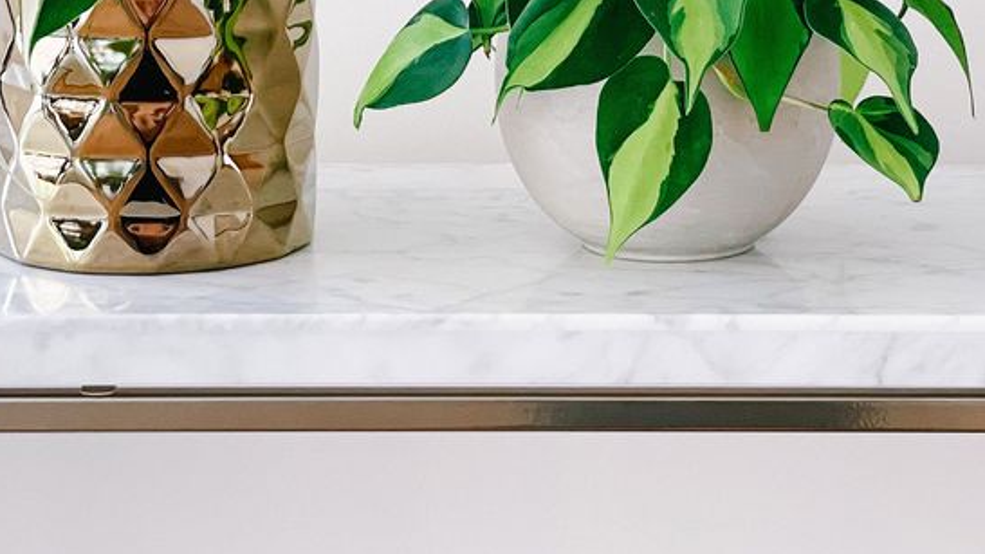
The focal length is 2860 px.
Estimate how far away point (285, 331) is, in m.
1.025
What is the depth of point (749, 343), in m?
1.023
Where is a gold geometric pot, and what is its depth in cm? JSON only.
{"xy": [156, 123], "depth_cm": 108.2}
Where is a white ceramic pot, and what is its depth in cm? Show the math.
Position in the image: (718, 190)
Edges: (516, 174), (825, 157)
Apparent span = √((825 − 516)² + (174 − 157)²) = 309 px
Real span ≈ 11.9 cm
Depth = focal length × real span ÷ apparent span = 2860 × 11.9 ÷ 309 = 110.1 cm
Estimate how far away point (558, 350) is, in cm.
102.5
